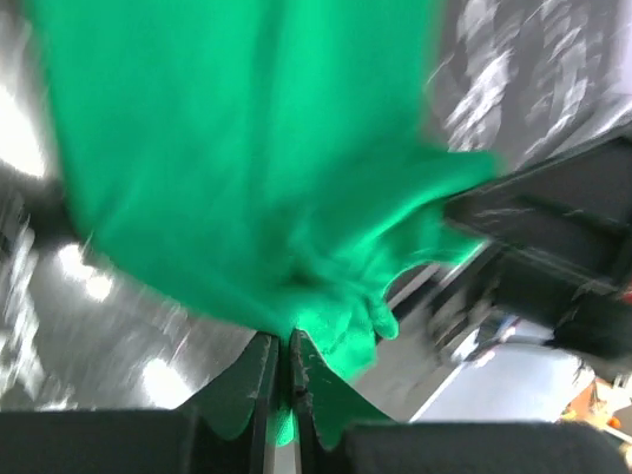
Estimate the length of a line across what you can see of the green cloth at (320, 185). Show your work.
Real size: about 18.0 cm
Edges: (67, 185), (474, 185)
Apparent size = 474 - 67 = 407 px
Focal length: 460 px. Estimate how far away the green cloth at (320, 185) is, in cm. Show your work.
Depth = focal length * real size / apparent size = 460 * 18.0 / 407 = 20.3 cm
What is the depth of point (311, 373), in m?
0.104
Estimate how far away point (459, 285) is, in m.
0.384
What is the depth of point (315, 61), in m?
0.211
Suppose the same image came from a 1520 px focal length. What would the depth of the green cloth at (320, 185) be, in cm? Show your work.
Depth = focal length * real size / apparent size = 1520 * 18.0 / 407 = 67.2 cm
